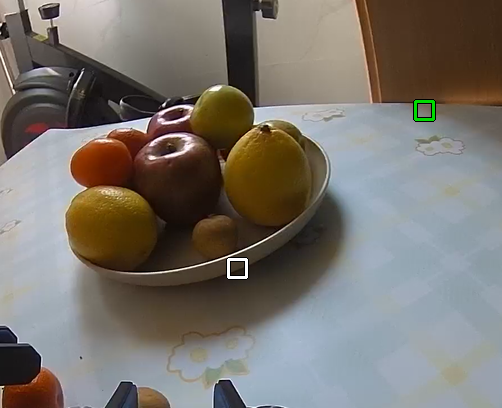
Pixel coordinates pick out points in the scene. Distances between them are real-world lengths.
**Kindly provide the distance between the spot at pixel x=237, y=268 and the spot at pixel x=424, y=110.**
11.7 in

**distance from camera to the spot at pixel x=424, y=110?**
16.1 in

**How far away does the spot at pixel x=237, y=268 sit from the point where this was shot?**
9.2 in

